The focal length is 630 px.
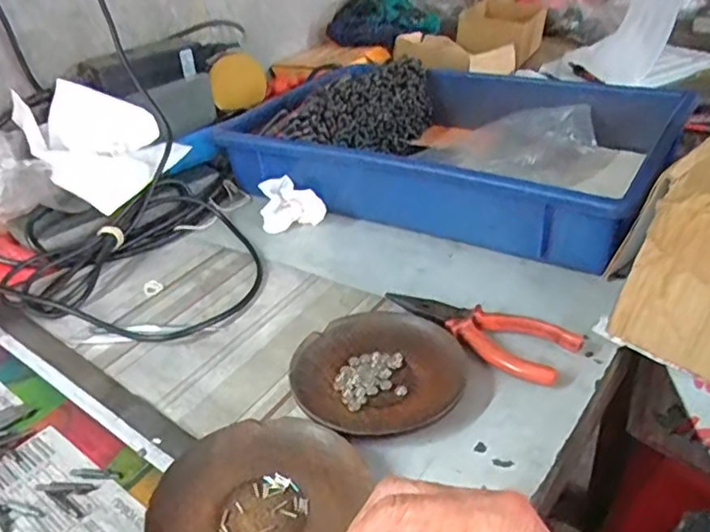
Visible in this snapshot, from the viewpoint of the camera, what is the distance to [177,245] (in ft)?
1.985

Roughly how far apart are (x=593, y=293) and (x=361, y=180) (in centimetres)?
23.1

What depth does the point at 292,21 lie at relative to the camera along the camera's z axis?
0.962 meters

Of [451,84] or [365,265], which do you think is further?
[451,84]

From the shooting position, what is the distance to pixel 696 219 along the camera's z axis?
39.3cm

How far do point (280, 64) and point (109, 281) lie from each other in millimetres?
526

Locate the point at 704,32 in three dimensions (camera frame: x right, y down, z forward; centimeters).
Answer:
(62.0, -41.3, 111.1)

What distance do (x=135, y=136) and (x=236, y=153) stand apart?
10.1cm

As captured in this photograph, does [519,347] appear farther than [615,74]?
No

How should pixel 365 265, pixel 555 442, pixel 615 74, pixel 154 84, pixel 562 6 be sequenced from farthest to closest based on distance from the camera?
pixel 562 6 → pixel 615 74 → pixel 154 84 → pixel 365 265 → pixel 555 442

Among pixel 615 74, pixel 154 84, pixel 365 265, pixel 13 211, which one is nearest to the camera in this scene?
pixel 365 265

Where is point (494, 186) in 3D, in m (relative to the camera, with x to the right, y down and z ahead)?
(0.114, -0.065, 0.509)

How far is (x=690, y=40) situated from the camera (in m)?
1.106

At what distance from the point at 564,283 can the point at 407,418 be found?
0.648ft

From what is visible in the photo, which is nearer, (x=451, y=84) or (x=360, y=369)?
(x=360, y=369)

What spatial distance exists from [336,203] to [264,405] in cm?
26.6

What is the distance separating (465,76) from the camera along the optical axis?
2.549 ft

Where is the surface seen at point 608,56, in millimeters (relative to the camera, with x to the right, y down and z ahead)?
(393, -325, 972)

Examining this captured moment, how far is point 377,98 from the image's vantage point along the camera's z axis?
0.706m

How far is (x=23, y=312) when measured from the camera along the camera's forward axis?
0.522 meters

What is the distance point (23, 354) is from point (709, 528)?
458 millimetres

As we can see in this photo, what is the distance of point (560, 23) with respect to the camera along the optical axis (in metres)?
1.188

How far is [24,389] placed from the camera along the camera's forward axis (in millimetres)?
443
